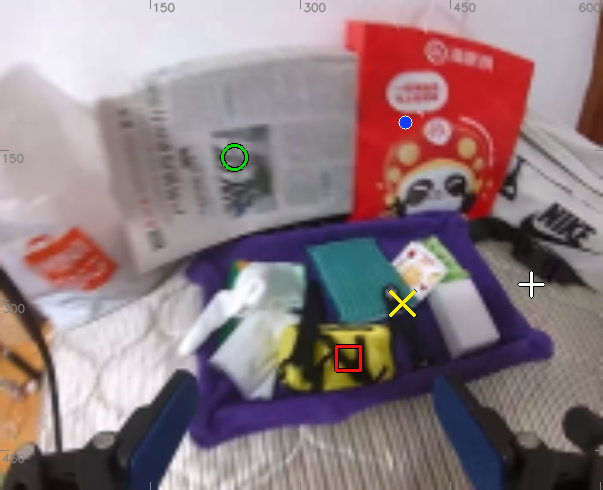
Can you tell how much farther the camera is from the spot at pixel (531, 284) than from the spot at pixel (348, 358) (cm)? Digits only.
8.7

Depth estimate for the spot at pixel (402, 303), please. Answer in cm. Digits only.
31.2

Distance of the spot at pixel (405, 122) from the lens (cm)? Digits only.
32.3

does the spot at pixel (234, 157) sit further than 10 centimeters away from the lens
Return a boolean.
true

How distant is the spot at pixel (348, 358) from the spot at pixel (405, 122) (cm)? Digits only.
25.7

